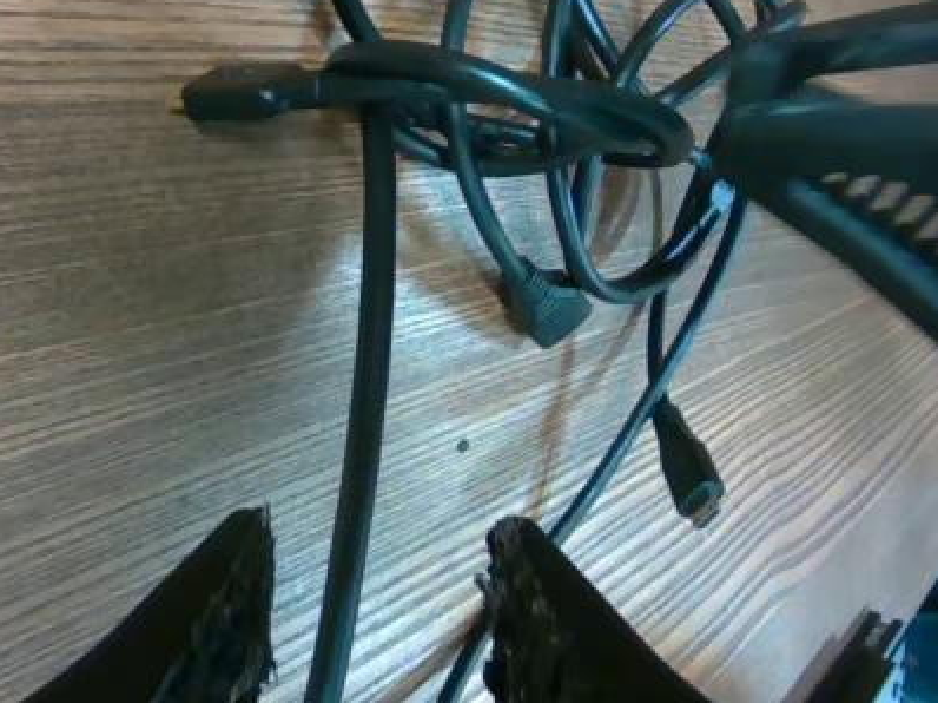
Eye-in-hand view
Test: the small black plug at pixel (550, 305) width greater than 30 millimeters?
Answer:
no
